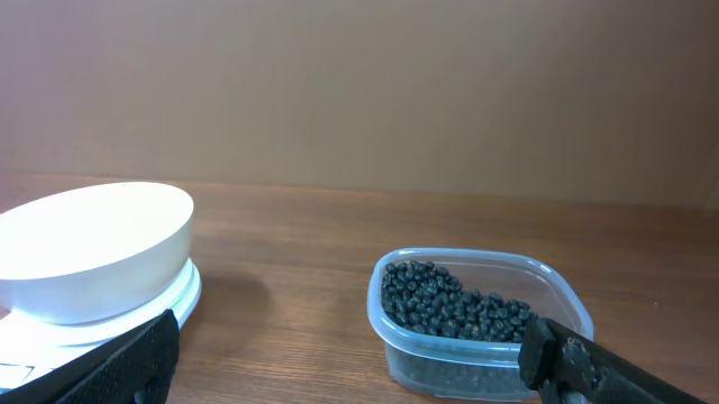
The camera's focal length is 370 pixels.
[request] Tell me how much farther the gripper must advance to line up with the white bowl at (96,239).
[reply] 25.0 cm more.
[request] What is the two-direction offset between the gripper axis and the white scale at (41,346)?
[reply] Go 25.0 cm to the left and 15.1 cm down.
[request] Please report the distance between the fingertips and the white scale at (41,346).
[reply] About 32.3 cm from the white scale at (41,346).
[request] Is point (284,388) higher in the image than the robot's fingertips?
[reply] No.
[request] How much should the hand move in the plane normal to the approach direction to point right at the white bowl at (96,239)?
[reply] The sideways and vertical offset from the gripper's axis to the white bowl at (96,239) is 27.0 cm to the left and 12.0 cm down.
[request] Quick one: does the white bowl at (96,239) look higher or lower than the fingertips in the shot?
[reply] The white bowl at (96,239) is higher in the shot.
